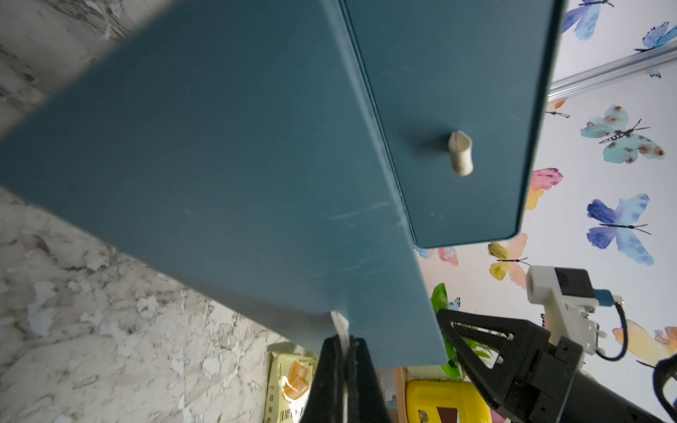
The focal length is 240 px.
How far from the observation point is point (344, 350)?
86 mm

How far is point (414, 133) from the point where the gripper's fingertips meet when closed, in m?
0.10

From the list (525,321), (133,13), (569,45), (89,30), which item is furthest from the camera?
(569,45)

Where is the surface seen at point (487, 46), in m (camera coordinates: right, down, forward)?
(0.058, -0.063, 0.094)

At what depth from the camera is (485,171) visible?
5.44 inches

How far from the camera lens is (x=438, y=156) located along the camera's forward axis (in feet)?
0.44

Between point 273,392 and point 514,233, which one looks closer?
point 514,233

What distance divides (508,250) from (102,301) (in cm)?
68.7

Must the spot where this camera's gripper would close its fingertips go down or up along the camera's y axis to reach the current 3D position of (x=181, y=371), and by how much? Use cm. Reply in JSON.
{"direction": "down", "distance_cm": 4.7}

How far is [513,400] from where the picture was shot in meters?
0.18

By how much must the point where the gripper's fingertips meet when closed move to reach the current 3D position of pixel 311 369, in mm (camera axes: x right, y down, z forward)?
(-31, 100, 152)

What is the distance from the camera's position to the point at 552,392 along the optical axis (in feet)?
0.53

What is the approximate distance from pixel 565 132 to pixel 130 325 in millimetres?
848

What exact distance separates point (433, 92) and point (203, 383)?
227mm

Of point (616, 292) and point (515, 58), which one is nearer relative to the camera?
point (515, 58)

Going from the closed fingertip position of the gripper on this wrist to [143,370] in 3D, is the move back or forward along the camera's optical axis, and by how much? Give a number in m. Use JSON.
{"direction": "forward", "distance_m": 0.045}

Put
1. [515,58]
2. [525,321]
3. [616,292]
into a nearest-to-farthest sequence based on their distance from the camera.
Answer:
[515,58], [525,321], [616,292]

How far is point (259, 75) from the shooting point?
3.8 cm

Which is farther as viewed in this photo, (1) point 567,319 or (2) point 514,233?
(1) point 567,319

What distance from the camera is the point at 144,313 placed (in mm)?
145

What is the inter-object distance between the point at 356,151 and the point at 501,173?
13.0cm

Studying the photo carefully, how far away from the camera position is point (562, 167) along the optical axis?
0.56m

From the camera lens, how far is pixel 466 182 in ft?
0.48

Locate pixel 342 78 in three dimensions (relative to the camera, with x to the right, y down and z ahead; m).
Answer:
(0.000, -0.020, 0.038)

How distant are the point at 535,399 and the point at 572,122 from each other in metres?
0.69

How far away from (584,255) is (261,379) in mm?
662

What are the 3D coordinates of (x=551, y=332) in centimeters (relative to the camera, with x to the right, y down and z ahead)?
(20.1, 10.5, 22.5)
